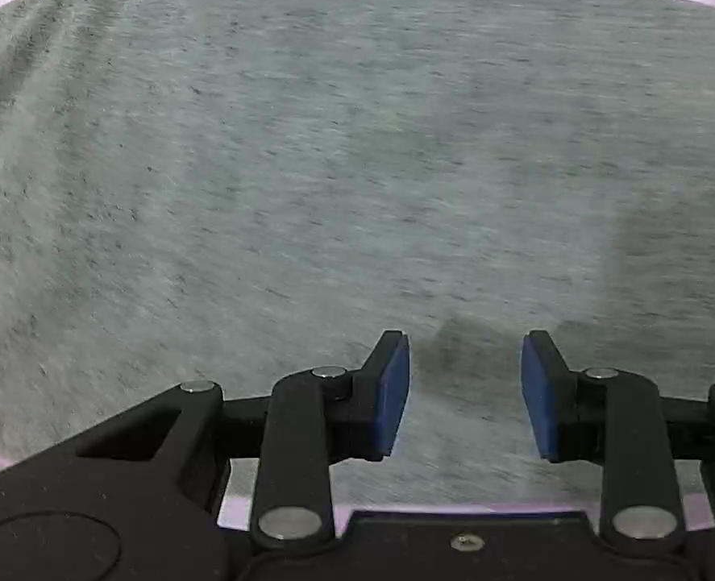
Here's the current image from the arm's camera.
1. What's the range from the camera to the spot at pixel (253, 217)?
210 millimeters
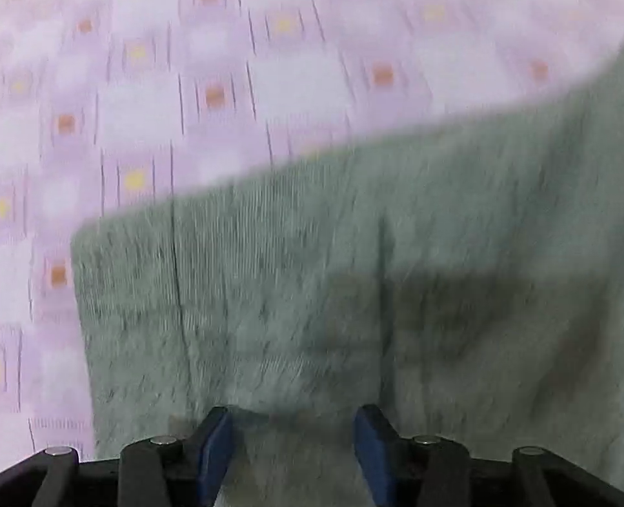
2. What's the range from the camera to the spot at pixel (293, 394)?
141 millimeters
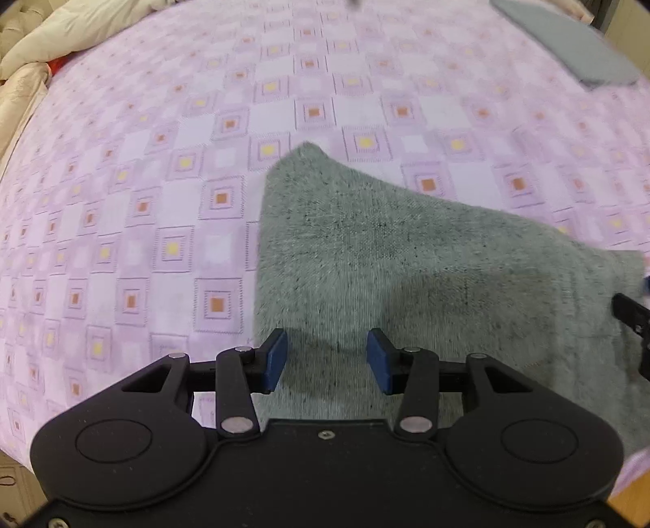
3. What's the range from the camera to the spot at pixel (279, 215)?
184 millimeters
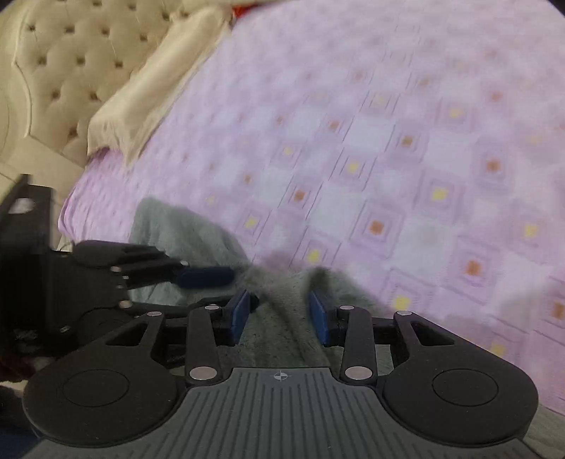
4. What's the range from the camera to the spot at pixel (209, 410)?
45 millimeters
